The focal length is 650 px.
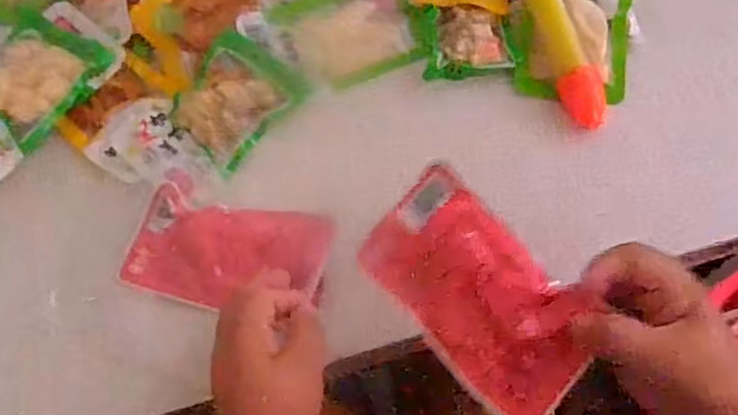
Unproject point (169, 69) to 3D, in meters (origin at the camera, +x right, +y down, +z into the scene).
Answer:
(-0.149, -0.103, 0.501)

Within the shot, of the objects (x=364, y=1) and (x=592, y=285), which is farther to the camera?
(x=364, y=1)

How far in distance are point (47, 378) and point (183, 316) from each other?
0.09 m

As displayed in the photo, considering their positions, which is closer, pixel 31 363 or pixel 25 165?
pixel 31 363

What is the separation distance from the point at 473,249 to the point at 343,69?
0.695 feet

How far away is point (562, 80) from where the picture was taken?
1.557ft

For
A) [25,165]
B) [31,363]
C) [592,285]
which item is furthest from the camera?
[25,165]

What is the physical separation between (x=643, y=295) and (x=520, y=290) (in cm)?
6.0

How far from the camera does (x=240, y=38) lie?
0.50 meters

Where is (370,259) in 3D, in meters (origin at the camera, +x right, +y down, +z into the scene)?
(0.001, 0.030, 0.375)

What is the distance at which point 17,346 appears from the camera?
0.43 meters

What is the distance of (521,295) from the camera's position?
338 mm

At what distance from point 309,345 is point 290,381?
0.02 metres

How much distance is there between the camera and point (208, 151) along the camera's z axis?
0.47 m

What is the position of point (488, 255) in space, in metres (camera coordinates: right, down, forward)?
(0.064, 0.026, 0.345)

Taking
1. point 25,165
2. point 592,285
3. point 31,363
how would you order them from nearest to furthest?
point 592,285, point 31,363, point 25,165

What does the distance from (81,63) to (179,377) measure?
239mm

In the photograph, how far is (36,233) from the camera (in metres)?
0.46

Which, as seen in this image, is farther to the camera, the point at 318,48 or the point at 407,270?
the point at 318,48

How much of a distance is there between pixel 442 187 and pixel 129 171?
9.30 inches

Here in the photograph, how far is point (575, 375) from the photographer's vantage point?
1.073 feet

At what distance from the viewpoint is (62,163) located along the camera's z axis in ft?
1.56

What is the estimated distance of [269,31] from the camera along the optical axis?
0.50 m
